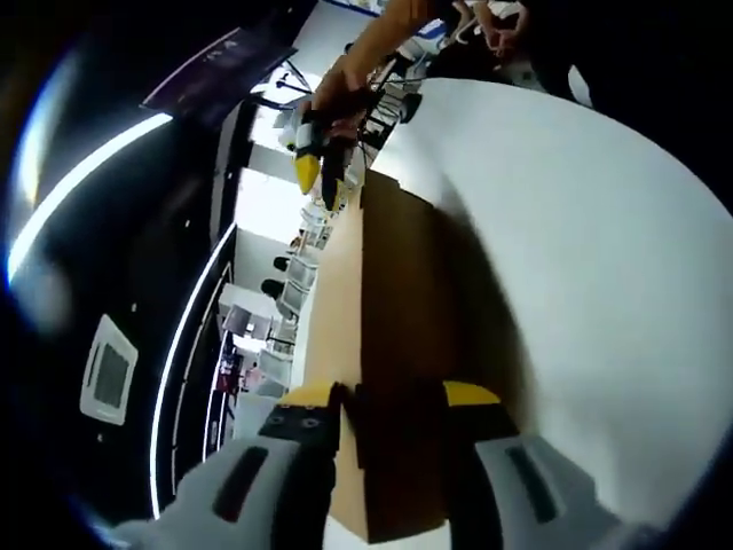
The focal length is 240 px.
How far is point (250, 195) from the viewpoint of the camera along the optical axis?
14.770 feet

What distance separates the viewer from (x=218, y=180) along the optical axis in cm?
336.4

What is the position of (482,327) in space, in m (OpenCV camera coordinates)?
(0.074, 0.036, 0.164)

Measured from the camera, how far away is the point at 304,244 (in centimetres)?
437.8

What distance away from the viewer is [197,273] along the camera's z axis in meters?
3.641

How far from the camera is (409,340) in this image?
140 millimetres

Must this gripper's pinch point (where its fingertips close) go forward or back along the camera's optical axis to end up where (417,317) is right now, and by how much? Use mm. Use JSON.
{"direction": "forward", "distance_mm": 29}

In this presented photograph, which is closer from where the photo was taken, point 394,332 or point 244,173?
point 394,332

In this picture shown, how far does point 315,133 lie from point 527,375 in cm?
30.6

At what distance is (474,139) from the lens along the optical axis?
0.233 meters

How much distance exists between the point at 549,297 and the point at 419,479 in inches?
4.96

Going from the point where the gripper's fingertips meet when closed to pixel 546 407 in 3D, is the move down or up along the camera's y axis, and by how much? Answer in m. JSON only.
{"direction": "down", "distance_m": 0.021}

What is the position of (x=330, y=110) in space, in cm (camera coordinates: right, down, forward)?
(-6.7, -21.8, 25.3)

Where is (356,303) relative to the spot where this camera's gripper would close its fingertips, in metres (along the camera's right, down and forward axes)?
(-0.013, -0.036, 0.018)

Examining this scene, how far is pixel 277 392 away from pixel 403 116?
2.824 meters

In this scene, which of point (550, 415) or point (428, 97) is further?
point (428, 97)

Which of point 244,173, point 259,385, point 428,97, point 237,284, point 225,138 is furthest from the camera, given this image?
point 237,284

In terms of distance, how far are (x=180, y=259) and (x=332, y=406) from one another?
4328 millimetres

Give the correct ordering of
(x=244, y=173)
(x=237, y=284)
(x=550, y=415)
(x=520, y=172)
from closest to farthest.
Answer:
1. (x=550, y=415)
2. (x=520, y=172)
3. (x=244, y=173)
4. (x=237, y=284)

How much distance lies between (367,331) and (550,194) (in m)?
0.155

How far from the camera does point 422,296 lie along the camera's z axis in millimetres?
168

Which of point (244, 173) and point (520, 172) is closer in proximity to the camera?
point (520, 172)

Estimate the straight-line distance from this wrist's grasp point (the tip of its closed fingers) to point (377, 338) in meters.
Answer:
0.018

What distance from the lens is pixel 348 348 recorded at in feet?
0.438

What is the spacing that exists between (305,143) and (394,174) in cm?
26.0

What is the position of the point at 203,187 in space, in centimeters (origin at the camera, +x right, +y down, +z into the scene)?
(-296.3, -150.8, 296.1)

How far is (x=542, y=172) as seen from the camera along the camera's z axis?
0.141m
